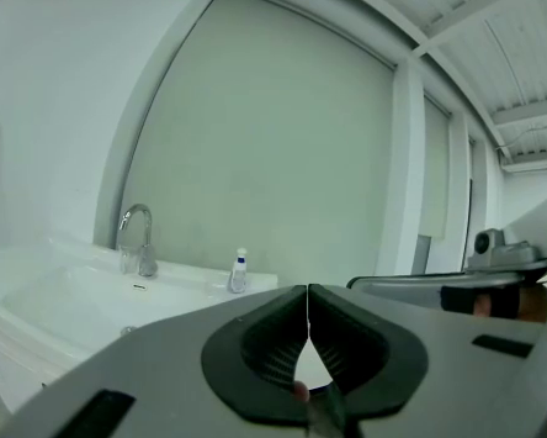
The point at (461, 144) vs the point at (179, 286): how much deeper into the scene is the first? 687 mm
The point at (351, 239) vs the point at (166, 78): how much deeper into the scene is the first? 367 mm
The point at (371, 133) vs the point at (386, 325): how much deeper into the scene is the first? 1077 mm
Please compute the straight-line distance between the point at (371, 133) and the point at (461, 144). 1419 mm
what depth is the point at (362, 128) at 1113 mm
From the point at (179, 286), how far is the point at (362, 128)? 1387 mm
Based on this photo, what's the distance between the point at (351, 239) and the point at (386, 325)? 1179 mm
